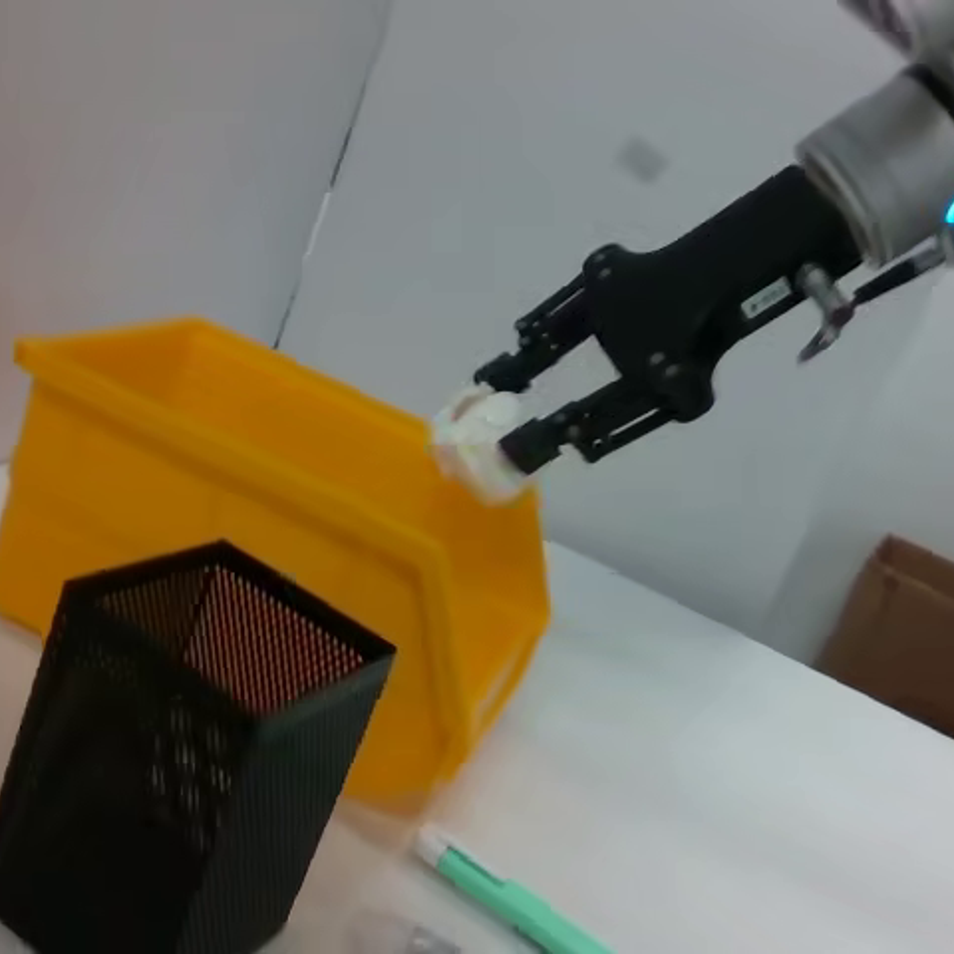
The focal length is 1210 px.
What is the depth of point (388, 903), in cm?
42.4
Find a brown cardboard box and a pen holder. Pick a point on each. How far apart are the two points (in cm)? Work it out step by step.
Brown cardboard box: at (951, 646), depth: about 236.9 cm
Pen holder: at (205, 694), depth: about 30.5 cm
Offset in the image plane: about 113.1 cm
Depth offset = 236.9 - 30.5 = 206.4 cm
Distance = sqrt(offset in the image plane^2 + depth offset^2) = sqrt(113.1^2 + 206.4^2) = 235.4 cm
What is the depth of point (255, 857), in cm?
33.9
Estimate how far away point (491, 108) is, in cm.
82.4
